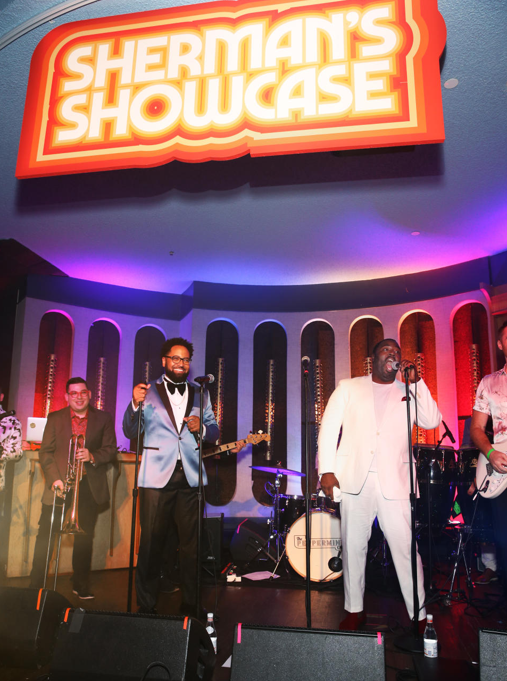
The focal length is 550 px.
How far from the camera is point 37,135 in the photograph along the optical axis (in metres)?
3.09

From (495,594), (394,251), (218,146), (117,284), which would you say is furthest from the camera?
(117,284)

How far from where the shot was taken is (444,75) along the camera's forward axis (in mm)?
4617

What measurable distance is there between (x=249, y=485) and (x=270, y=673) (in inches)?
265

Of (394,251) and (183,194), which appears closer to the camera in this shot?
(183,194)

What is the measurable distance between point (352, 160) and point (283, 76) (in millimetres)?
2944

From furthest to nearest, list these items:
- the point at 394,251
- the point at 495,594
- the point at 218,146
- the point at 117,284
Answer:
the point at 117,284
the point at 394,251
the point at 495,594
the point at 218,146

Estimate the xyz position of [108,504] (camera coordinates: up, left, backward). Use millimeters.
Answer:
(-1878, 1658, -6258)

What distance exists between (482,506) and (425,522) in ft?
2.31

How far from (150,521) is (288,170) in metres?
3.82

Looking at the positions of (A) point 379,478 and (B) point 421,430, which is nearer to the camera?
(A) point 379,478

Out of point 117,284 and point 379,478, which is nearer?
point 379,478

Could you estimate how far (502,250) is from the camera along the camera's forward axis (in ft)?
26.1

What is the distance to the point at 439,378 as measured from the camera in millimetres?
8476

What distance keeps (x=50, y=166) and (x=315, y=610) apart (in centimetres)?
407

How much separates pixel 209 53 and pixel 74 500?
3.91 meters

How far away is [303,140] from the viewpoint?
2791 millimetres

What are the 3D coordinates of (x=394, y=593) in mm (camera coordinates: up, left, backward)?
(-2507, -1399, -5417)

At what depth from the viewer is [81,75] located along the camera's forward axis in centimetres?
311

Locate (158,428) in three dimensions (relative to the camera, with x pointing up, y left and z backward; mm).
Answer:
(-719, 771, -4447)

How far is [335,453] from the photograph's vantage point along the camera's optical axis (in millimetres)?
4134

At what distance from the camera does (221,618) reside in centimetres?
433

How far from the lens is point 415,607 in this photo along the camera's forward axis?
142 inches
